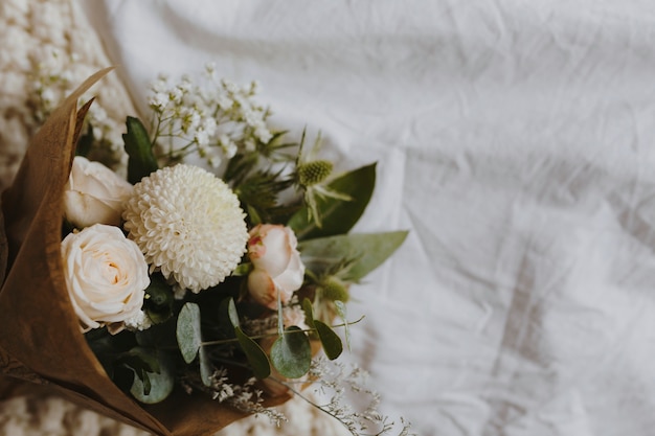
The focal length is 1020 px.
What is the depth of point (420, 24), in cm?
79.6
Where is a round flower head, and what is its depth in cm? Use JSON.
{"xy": [187, 226], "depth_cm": 59.1}
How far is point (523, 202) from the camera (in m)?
0.818
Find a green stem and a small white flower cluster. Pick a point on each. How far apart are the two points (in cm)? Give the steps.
Green stem: at (273, 335), depth ≈ 63.1 cm
Small white flower cluster: at (207, 117), depth ≈ 70.8 cm
Difference across the image ≈ 15.0 cm
Depth difference = 70.8 - 63.1 = 7.7 cm
Distance = √(difference across the image² + depth difference²) = √(15.0² + 7.7²) = 16.9 cm
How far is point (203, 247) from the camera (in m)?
0.594
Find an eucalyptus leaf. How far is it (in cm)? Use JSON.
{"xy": [351, 252], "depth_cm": 74.9}
